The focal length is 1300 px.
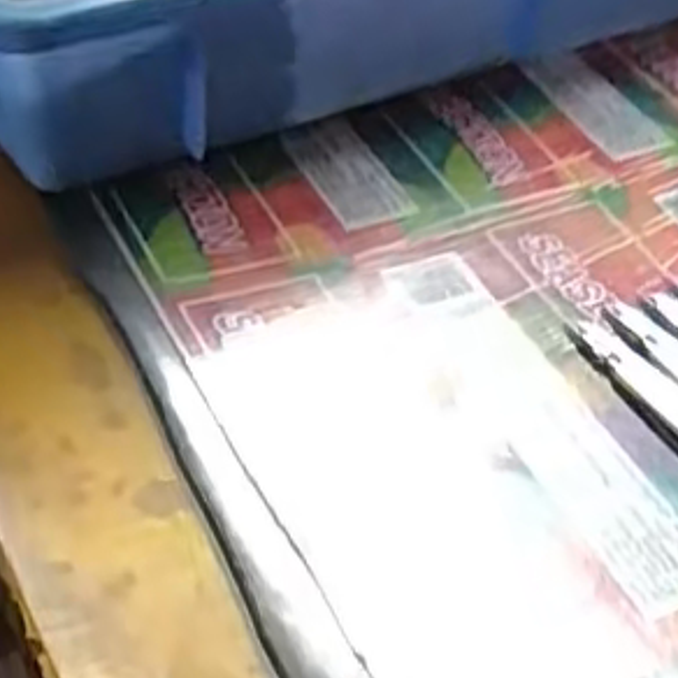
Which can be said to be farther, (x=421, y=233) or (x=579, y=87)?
(x=579, y=87)

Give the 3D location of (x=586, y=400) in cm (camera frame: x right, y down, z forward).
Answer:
(7.5, 1.9, 39.3)

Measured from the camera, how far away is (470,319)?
0.420 meters

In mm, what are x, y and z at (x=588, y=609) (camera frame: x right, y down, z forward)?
(65, 71, 338)

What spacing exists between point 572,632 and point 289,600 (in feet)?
0.239

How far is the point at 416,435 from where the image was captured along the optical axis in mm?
378

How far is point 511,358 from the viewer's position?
40.5 centimetres

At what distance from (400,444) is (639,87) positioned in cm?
22.1

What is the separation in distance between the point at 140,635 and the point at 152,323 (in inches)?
4.43

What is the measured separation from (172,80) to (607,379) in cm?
17.1

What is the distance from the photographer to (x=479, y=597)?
0.336 m

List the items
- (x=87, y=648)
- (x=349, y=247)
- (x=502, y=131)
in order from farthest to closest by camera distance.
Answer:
(x=502, y=131) → (x=349, y=247) → (x=87, y=648)

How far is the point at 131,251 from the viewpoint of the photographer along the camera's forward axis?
16.92 inches

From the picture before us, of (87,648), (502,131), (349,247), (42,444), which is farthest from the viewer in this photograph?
(502,131)

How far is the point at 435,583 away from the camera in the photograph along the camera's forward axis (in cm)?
33.9

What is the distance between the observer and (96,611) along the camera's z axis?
1.071 ft

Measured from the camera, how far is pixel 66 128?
431 millimetres

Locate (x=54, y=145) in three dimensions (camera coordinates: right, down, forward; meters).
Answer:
(-0.094, -0.064, 0.439)

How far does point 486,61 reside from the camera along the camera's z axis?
51.0 centimetres

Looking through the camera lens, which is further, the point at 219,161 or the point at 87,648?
the point at 219,161

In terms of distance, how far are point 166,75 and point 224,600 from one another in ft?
0.587

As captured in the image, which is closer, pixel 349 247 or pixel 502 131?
pixel 349 247

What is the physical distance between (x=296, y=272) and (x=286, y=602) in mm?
132
